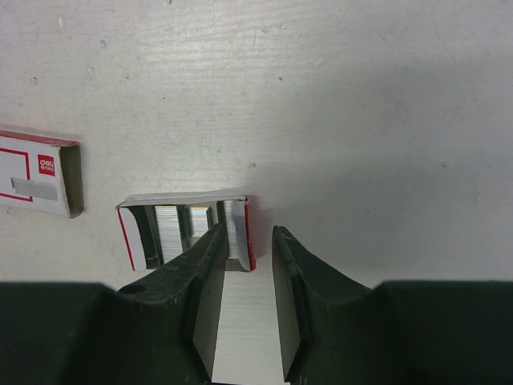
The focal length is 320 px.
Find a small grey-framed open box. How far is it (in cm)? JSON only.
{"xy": [184, 196], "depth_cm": 16.2}
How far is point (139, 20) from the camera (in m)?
0.136
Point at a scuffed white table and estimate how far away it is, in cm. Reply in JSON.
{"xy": [361, 104], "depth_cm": 13.4}
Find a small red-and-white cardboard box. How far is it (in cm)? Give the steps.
Position in the image: (32, 172)
Edge pixels: (36, 210), (46, 135)
Size in pixels = √((46 − 36)² + (210 − 135)²) = 76 px
Real size ≈ 3.9 cm
Depth = focal length × real size ÷ size in pixels = 320 × 3.9 ÷ 76 = 16.4 cm
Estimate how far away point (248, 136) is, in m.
0.146
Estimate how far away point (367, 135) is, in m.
0.138
